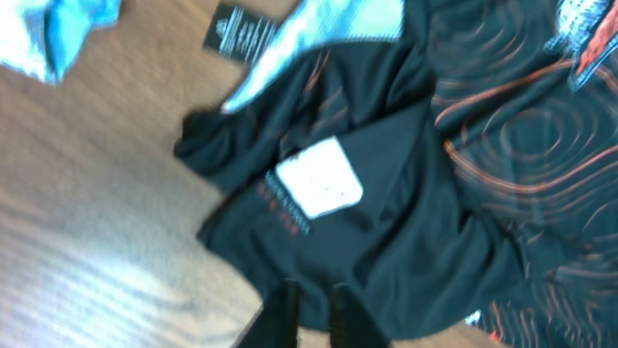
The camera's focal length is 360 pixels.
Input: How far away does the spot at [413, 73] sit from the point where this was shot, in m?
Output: approx. 0.224 metres
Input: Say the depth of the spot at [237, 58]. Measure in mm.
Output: approx. 209 millimetres
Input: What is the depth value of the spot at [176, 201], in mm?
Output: approx. 217 millimetres
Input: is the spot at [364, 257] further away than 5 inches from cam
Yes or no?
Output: yes
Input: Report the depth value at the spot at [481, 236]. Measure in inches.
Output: approx. 10.1 inches
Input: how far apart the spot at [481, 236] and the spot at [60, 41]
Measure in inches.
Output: approx. 11.2 inches
